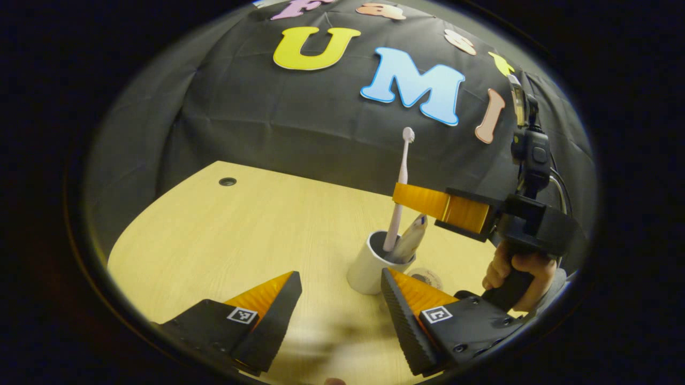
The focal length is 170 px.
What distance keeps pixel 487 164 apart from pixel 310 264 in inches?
33.63

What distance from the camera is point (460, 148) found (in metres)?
0.562

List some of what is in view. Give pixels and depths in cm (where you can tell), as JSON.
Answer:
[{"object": "coaster", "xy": [426, 277], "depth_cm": 31.7}, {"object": "toothpaste tube", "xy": [411, 239], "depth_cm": 19.4}, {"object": "pink toothbrush", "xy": [404, 168]}, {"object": "white cup", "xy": [368, 270], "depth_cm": 22.6}, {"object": "wooden desk", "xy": [225, 240], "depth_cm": 26.4}]

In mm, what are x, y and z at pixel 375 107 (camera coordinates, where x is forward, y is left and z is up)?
(499, -113, 347)

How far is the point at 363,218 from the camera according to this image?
0.489 m

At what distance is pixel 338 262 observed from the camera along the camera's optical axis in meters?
0.309

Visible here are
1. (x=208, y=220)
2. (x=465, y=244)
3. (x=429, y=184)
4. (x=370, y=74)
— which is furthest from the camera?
(x=429, y=184)

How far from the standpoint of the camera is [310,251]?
316 millimetres

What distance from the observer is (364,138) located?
0.559 m

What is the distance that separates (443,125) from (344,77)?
1.359ft

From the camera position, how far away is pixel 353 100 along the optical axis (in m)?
0.488

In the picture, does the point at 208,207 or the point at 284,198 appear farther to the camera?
the point at 284,198

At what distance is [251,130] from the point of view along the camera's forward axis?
530 millimetres

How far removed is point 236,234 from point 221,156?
502 millimetres

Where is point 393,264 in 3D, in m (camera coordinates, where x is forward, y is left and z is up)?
(0.205, -0.068, -0.101)

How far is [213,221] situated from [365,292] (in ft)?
1.139

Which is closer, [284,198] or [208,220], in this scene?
[208,220]

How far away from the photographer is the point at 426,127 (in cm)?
52.8
